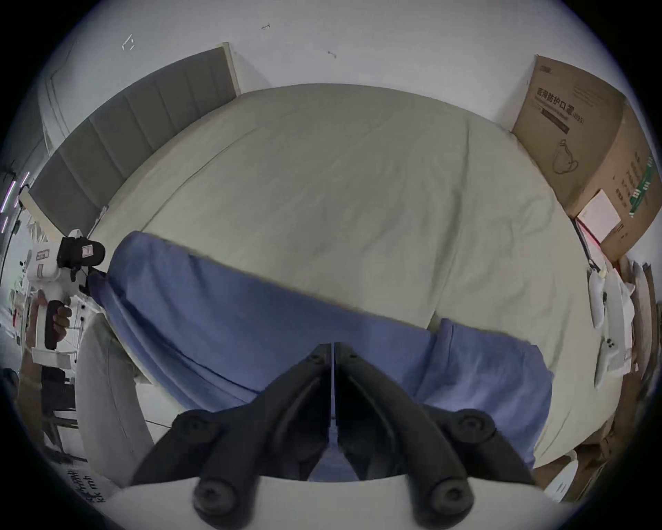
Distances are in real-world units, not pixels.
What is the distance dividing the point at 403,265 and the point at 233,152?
406mm

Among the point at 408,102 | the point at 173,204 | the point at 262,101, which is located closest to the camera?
the point at 173,204

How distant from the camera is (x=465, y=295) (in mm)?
182

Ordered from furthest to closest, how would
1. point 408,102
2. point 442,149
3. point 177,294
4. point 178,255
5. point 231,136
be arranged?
point 408,102, point 231,136, point 442,149, point 178,255, point 177,294

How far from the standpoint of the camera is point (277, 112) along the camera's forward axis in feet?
1.496

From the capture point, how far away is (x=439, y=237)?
0.218 m

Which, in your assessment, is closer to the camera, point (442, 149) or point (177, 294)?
point (177, 294)

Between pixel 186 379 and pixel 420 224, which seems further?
pixel 420 224

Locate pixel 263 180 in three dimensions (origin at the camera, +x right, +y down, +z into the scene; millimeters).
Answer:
(-107, -135, 283)

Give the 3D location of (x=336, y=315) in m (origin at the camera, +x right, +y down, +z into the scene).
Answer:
(0.005, 0.046, 0.176)

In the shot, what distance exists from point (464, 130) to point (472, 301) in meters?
0.552

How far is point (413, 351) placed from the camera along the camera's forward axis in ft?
0.509

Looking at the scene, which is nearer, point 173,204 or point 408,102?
point 173,204

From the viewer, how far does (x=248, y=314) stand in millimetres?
179

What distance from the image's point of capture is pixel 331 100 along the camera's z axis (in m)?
0.493

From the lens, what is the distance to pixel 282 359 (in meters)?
0.157

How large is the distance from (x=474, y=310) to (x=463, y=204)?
0.165 metres

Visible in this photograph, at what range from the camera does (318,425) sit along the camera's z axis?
0.226 feet

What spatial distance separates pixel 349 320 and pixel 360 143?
1.067 feet

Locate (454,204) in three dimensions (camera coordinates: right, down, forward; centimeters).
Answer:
(18.3, -9.0, 24.5)

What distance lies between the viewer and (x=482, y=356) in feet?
0.462

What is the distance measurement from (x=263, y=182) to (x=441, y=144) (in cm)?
38.7

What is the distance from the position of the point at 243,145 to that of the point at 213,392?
45.3cm
